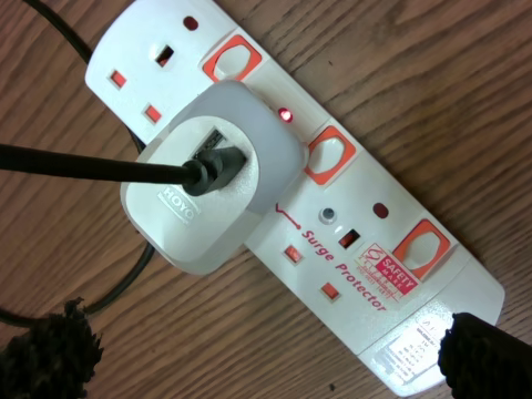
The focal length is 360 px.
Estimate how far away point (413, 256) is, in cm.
14.4
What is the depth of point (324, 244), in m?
0.149
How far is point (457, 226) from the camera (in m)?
0.163
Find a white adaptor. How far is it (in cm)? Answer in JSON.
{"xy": [364, 255], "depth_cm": 14.6}
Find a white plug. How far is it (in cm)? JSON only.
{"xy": [196, 227], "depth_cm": 12.2}
